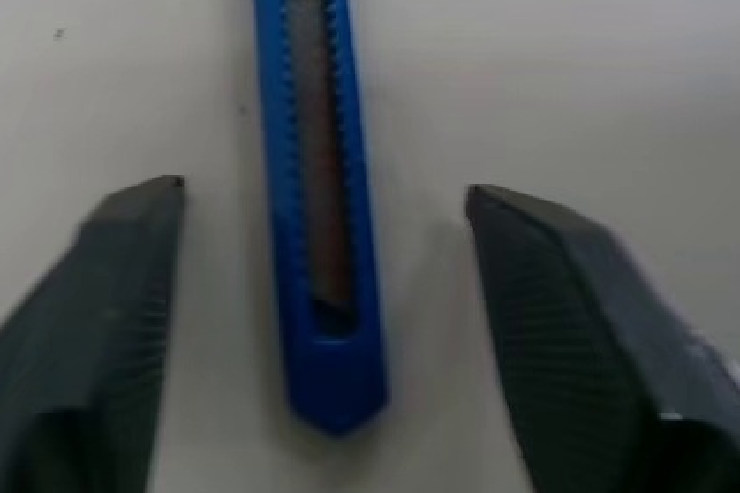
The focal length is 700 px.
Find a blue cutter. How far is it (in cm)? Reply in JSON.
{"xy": [304, 48], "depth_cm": 10.3}
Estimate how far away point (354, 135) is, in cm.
9.9
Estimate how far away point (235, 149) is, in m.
0.104
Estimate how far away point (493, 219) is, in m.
0.093
